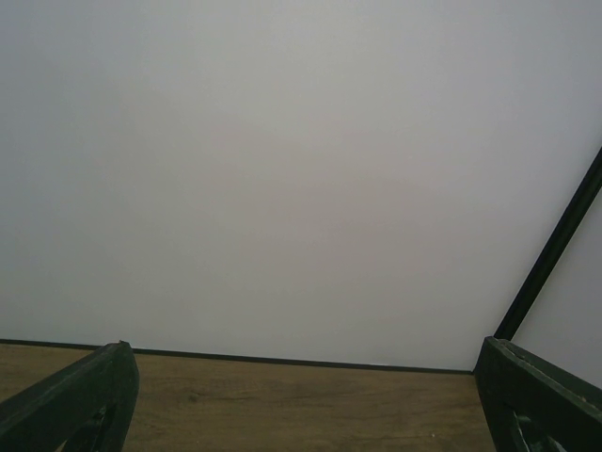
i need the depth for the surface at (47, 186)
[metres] 0.502m or so.
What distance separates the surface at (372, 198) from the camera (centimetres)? 67.9cm, roughly.
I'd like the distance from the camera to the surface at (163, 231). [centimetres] Roughly 57.7cm from the viewpoint.
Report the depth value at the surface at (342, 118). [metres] Around 0.603m.
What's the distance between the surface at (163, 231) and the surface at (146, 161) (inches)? I get 4.4in.
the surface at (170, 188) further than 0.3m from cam Yes.
